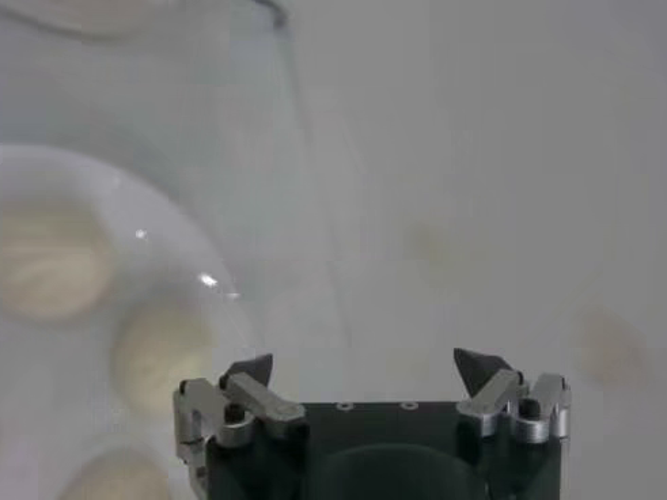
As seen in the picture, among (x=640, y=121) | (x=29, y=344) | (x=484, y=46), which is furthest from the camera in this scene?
(x=484, y=46)

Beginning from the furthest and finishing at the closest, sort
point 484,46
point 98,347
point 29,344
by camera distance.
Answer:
point 484,46, point 98,347, point 29,344

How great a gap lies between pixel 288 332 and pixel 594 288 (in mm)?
343

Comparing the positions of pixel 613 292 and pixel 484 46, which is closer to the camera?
pixel 613 292

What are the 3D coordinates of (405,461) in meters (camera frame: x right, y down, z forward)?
(0.022, 0.064, 0.133)

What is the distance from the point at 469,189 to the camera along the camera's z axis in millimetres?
528

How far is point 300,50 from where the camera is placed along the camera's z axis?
1.669 feet

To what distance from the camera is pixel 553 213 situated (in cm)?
48.7

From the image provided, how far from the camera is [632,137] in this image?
452 mm

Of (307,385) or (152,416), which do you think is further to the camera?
(307,385)

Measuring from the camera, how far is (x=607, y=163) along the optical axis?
1.518 feet

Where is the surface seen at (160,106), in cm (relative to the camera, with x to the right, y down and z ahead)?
(-16.9, -14.1, 44.5)

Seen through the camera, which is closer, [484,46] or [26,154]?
[26,154]

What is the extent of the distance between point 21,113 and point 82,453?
24.8cm

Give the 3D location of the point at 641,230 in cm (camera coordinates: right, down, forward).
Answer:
(31.9, -2.0, 45.1)

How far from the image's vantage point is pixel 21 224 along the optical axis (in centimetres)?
30.9

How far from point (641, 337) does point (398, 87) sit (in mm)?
385

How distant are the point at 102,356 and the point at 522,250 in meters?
0.430

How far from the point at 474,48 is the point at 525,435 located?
49.9cm

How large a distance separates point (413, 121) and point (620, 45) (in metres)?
0.226

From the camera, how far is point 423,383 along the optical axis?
561mm

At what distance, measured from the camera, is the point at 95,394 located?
0.324m

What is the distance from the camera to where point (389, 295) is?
567 millimetres
